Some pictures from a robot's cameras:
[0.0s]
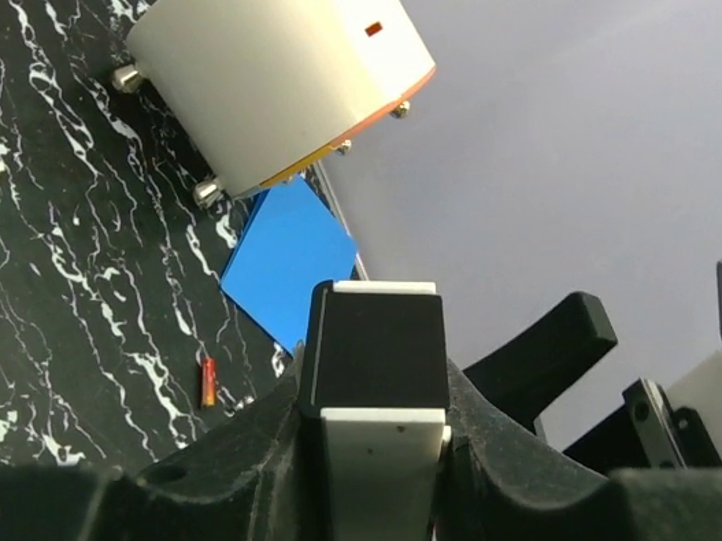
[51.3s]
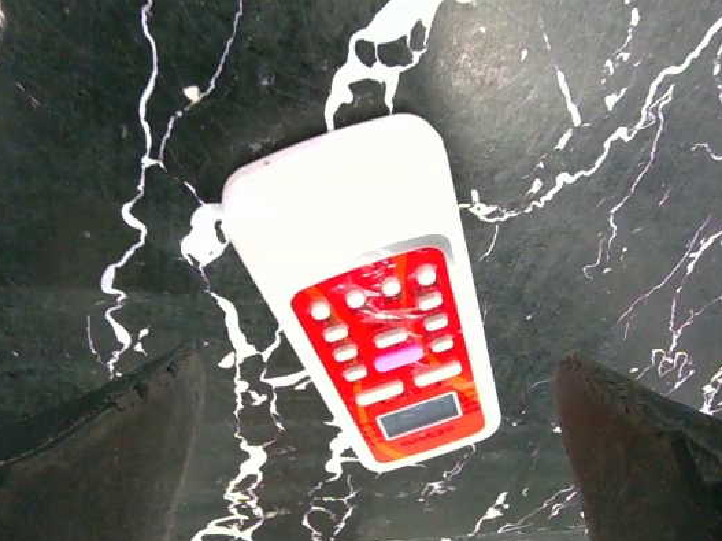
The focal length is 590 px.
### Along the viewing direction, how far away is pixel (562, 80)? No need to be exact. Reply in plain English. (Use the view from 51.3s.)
The distance from the camera to pixel (562, 80) is 14 cm.

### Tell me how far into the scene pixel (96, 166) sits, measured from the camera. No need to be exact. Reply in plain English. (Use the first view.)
Measured from the camera, pixel (96, 166) is 52 cm away.

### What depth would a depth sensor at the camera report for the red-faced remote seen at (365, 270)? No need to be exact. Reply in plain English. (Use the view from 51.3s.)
The range from the camera to the red-faced remote seen at (365, 270) is 15 cm.

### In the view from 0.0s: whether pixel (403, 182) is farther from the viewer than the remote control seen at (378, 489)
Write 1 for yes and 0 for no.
1

